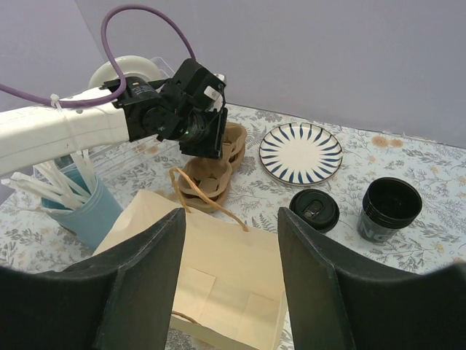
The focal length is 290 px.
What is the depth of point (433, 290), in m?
0.038
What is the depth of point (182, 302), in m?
0.538
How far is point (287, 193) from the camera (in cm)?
66.2
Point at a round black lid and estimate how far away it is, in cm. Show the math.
Location: (314, 210)
Edges: (298, 193), (335, 223)
Size in pixels = √((335 − 298)² + (223 − 193)²) = 48 px
Physical size ≈ 8.4 cm
Distance = focal length × physical size ÷ size in pixels = 290 × 8.4 ÷ 48 = 50.8 cm
